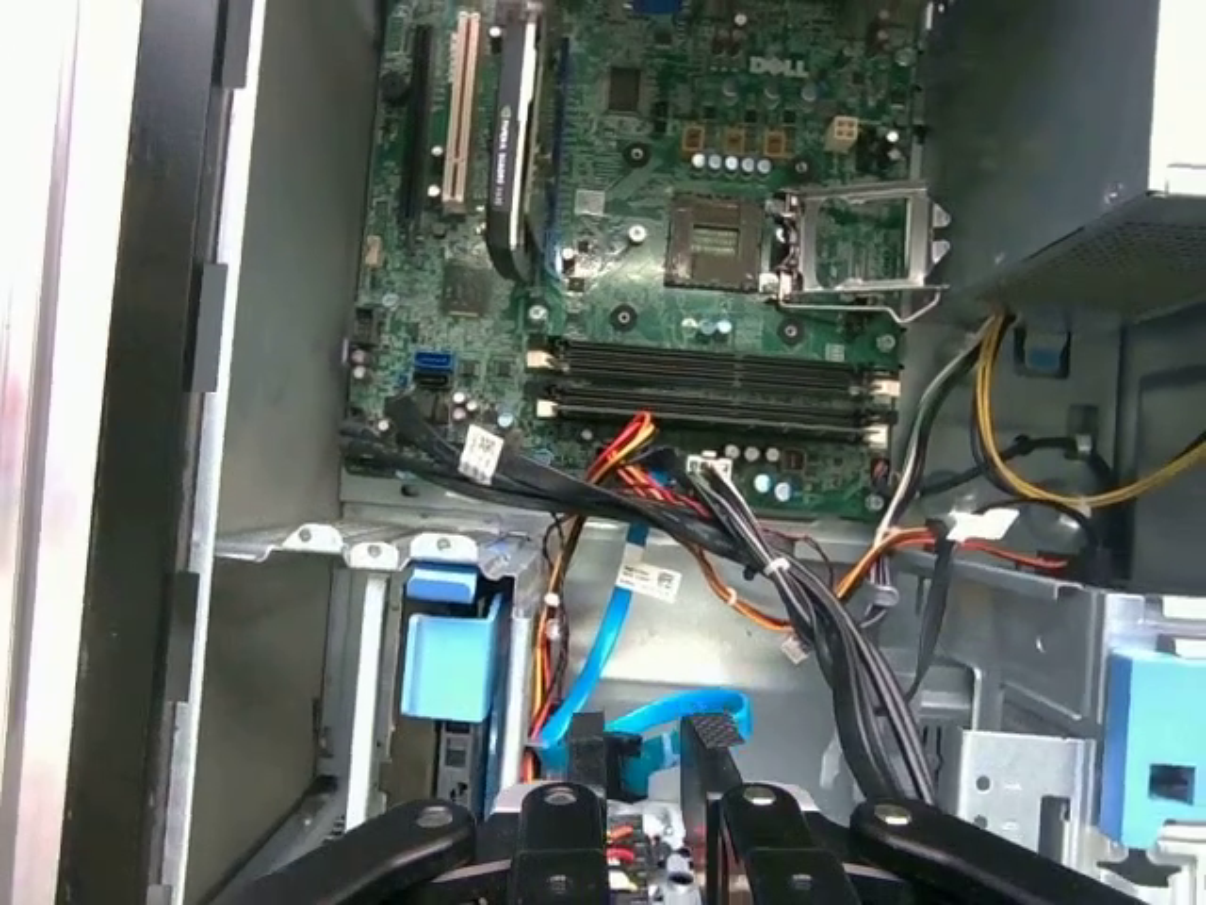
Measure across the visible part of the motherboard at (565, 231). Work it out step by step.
True size ≈ 24.1 cm
Edge pixels: (368, 211), (909, 266)
Size in the image = √((909 − 368)² + (266 − 211)²) = 544 px
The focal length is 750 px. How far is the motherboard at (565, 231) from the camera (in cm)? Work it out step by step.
Depth = focal length × true size ÷ size in the image = 750 × 24.1 ÷ 544 = 33.2 cm
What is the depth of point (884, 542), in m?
0.310
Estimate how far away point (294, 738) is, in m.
0.305
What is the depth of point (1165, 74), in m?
0.196
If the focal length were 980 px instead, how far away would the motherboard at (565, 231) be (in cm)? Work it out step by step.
Depth = focal length × true size ÷ size in the image = 980 × 24.1 ÷ 544 = 43.4 cm
